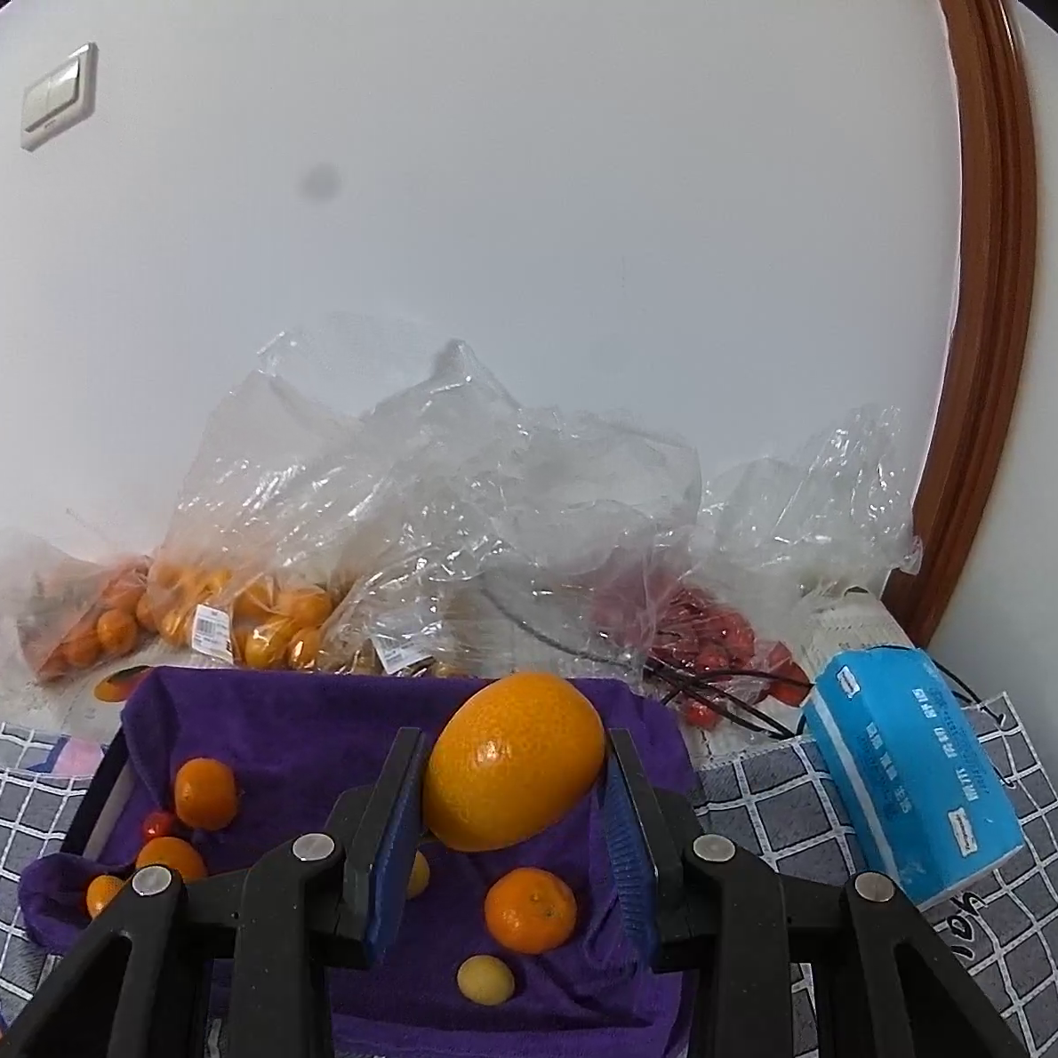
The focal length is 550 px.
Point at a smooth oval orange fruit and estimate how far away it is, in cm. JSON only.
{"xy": [520, 752], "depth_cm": 10.0}
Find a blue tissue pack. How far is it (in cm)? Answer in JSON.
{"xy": [935, 821], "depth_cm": 19.6}
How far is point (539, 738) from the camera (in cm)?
10.2
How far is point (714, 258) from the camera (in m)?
0.321
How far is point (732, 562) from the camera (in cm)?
38.3
